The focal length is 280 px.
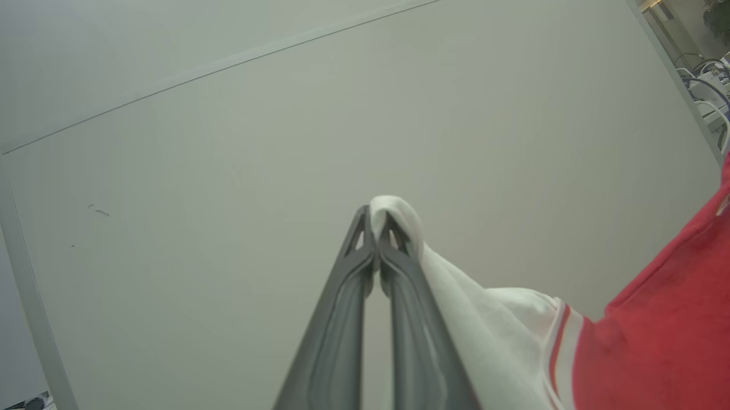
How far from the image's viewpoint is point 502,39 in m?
0.463

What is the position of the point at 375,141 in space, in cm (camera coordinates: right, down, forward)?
(1.7, -10.1, 43.8)

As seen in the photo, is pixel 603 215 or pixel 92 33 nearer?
pixel 603 215

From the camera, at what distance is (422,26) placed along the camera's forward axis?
1.520 ft

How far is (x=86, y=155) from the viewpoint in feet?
1.396

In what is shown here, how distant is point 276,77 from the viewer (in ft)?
1.469

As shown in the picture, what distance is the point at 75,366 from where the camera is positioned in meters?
0.416

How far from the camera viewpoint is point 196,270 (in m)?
0.409

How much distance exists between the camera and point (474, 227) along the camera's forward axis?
0.424 meters

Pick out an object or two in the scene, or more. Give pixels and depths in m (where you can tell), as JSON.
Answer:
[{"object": "pale wall", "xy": [228, 142], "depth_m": 0.433}, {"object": "white sleeve", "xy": [473, 331]}]

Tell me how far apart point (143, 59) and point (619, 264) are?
84.4cm

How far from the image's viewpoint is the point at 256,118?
43.9 centimetres

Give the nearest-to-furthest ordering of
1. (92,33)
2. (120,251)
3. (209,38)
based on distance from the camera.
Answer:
1. (120,251)
2. (209,38)
3. (92,33)

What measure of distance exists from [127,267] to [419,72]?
547 mm

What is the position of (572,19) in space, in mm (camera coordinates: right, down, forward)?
(372, -332, 470)

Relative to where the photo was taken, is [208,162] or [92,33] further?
[92,33]

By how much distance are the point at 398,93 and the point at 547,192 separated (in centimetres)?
28.4

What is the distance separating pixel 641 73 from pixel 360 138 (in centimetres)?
54.8
